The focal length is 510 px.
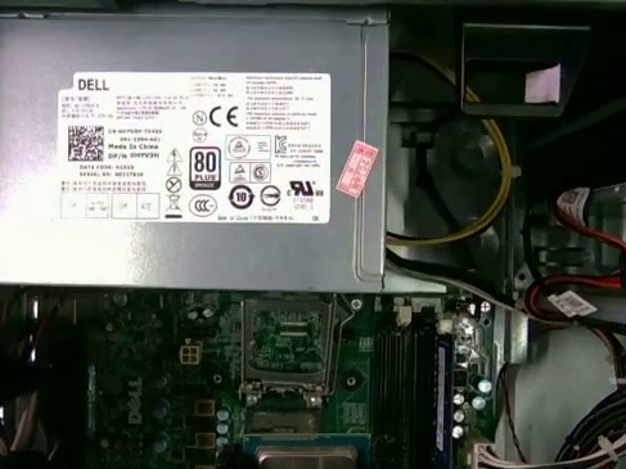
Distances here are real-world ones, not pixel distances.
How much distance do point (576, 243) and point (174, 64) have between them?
0.253 meters

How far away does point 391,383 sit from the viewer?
0.923 ft

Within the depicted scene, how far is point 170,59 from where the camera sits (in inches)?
5.69

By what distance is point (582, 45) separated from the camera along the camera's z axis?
15.3 cm

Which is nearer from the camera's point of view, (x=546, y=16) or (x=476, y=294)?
(x=546, y=16)

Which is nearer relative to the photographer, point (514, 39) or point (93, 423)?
point (514, 39)

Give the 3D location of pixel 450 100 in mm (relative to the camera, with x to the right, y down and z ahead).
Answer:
(75, -73, 291)

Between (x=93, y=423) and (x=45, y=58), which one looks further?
(x=93, y=423)

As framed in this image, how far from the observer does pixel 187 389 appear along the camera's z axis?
0.277 metres

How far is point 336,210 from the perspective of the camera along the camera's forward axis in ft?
0.479

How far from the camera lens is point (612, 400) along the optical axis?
0.246m

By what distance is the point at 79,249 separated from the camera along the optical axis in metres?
0.140

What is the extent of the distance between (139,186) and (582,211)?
19.2cm

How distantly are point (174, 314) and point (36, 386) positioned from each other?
0.097 metres

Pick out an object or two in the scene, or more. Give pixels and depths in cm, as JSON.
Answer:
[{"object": "grey power supply", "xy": [163, 143], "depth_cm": 14.3}, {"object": "socket", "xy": [287, 342], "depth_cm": 28.3}]

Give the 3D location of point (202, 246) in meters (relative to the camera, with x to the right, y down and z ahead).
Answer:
(-0.031, 0.003, 0.143)

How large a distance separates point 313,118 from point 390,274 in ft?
0.546

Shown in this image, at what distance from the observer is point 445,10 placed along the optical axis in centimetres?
14.9
